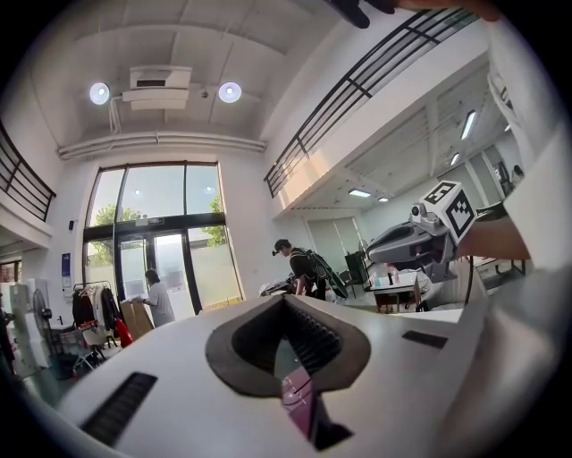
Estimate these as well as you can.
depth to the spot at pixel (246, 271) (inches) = 110.8
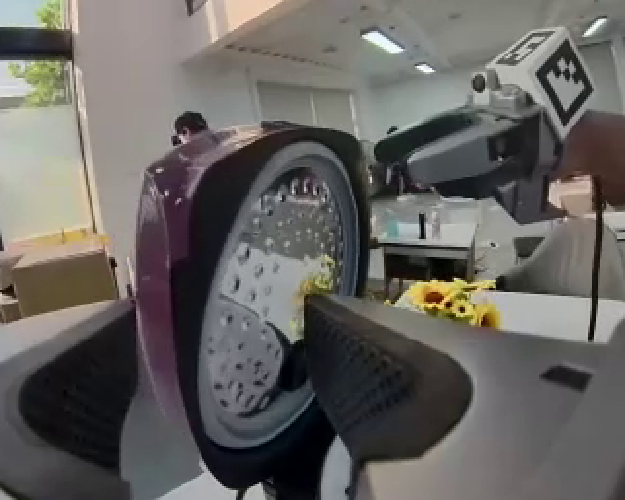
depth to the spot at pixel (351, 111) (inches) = 240.2
